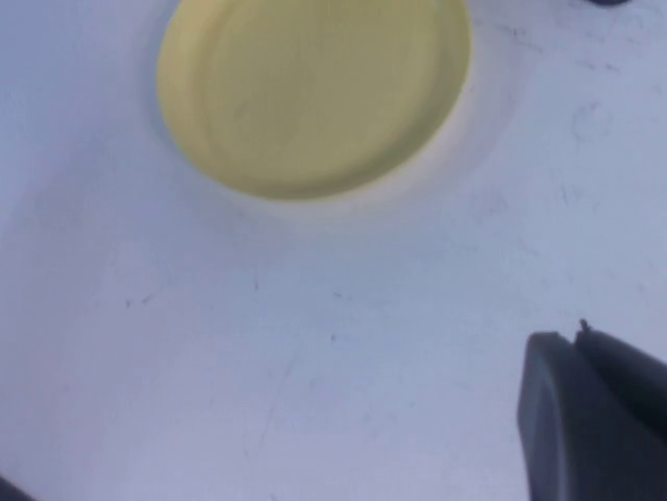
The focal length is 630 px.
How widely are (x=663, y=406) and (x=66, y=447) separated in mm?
361

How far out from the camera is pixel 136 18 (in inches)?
17.38

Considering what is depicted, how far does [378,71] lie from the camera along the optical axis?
38.4 centimetres

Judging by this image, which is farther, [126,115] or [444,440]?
[126,115]

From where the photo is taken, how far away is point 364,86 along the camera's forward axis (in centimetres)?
38.4

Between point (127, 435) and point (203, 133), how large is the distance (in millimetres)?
188

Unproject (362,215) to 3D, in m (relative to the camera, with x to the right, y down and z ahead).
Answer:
(0.022, -0.025, 0.367)

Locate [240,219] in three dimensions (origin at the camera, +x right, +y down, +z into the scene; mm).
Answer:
(-52, -23, 385)

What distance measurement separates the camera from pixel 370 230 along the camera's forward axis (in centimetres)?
36.4

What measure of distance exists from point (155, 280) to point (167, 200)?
5.2 centimetres

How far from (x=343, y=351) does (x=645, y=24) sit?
0.821 feet

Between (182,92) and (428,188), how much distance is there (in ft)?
0.557

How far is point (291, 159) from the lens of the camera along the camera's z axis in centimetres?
38.2

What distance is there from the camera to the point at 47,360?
1.283 ft

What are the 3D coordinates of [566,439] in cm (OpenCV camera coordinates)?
(3.1, 2.3, 8.1)

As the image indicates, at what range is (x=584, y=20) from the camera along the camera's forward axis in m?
0.365

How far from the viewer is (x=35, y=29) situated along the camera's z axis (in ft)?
1.511

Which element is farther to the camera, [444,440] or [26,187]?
[26,187]

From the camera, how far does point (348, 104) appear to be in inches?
15.07

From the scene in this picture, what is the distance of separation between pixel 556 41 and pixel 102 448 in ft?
1.157
